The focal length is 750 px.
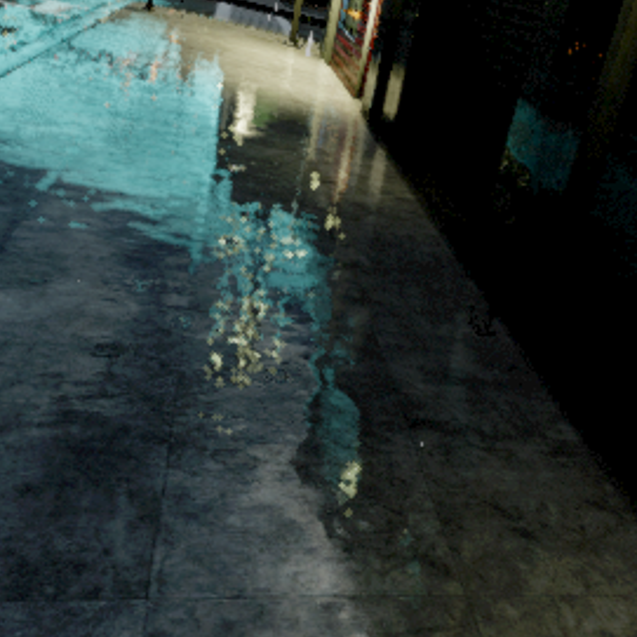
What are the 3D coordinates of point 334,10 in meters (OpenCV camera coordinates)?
(0.53, -7.93, 19.50)

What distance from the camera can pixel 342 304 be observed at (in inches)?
223

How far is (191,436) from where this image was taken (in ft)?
12.8

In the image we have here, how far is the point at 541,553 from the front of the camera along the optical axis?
135 inches

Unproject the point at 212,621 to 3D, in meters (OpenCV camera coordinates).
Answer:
(-0.36, 1.10, 2.87)

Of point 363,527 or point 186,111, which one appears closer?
point 363,527

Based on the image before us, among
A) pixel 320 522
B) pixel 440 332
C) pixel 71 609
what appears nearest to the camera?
pixel 71 609

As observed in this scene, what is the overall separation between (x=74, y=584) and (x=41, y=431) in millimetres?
989

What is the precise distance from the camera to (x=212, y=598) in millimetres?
2975

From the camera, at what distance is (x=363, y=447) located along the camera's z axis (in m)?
4.01

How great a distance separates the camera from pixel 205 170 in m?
8.23

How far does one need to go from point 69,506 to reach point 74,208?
3.67 metres

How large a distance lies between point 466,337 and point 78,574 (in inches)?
129

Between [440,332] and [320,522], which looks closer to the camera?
[320,522]

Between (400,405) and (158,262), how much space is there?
2.29 m

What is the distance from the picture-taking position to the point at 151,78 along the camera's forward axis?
12.3 meters

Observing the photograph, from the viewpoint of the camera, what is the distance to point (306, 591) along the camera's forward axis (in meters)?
3.06

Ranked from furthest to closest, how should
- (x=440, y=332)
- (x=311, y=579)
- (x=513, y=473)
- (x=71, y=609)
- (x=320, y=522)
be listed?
(x=440, y=332)
(x=513, y=473)
(x=320, y=522)
(x=311, y=579)
(x=71, y=609)

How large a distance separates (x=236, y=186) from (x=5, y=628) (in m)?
5.66

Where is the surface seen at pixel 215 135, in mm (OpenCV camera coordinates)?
(-1207, -2286, 9764)

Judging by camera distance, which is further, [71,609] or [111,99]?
[111,99]

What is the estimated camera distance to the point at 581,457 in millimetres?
4242

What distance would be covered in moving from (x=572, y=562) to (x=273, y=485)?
145cm
